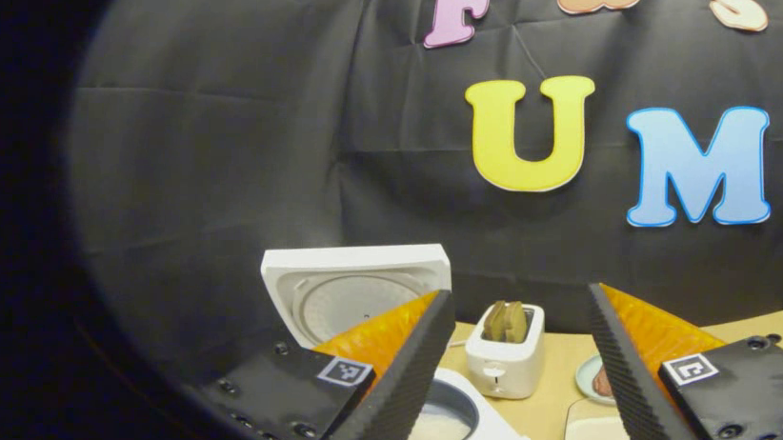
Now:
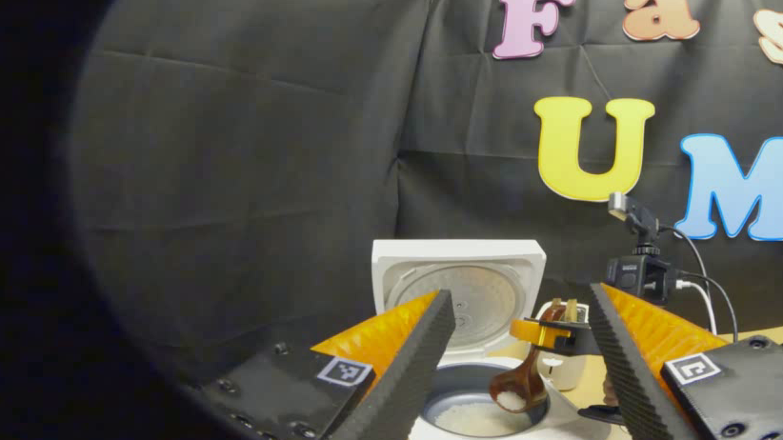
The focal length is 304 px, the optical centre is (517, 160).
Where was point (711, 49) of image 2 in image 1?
[655, 17]
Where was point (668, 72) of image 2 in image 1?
[608, 45]
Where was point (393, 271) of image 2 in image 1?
[285, 283]
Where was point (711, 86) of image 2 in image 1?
[657, 56]
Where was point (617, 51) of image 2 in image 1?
[553, 28]
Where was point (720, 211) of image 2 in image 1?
[679, 194]
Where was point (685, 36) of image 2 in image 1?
[625, 5]
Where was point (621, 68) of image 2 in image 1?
[557, 44]
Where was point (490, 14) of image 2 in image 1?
[421, 3]
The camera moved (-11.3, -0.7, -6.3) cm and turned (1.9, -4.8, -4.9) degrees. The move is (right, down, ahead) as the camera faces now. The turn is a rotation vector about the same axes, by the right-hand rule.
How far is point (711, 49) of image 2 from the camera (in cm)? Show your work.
Match in image 1: (655, 17)
Lens distortion: too large to triangulate
Depth ≈ 73.6 cm
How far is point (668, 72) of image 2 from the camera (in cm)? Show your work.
Match in image 1: (608, 45)
Lens distortion: too large to triangulate
Depth ≈ 78.8 cm
